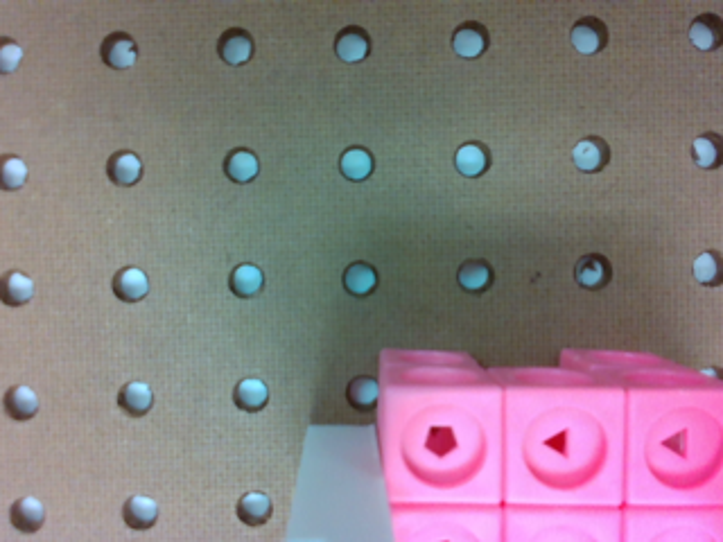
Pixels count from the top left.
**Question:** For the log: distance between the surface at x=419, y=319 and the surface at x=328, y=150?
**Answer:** 4.2 centimetres

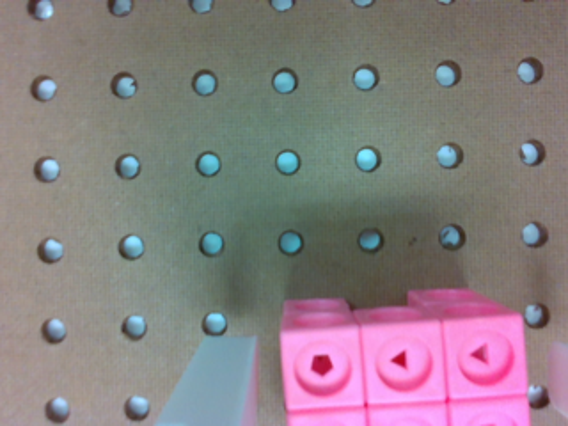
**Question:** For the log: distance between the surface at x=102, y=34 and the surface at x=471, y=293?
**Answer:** 13.6 centimetres

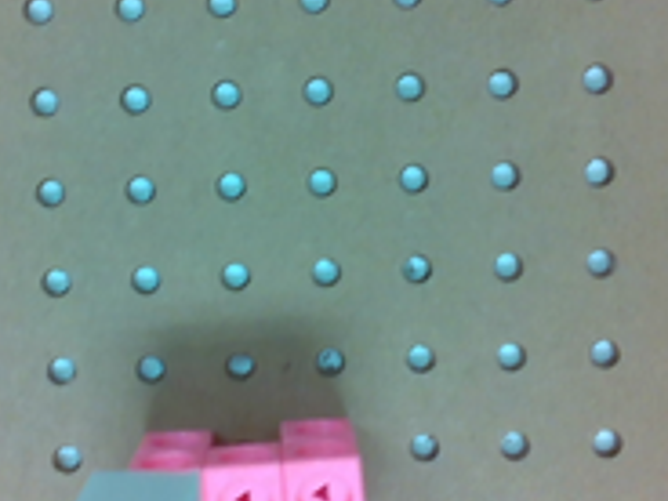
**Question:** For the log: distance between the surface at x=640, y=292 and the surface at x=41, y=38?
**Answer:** 17.8 centimetres

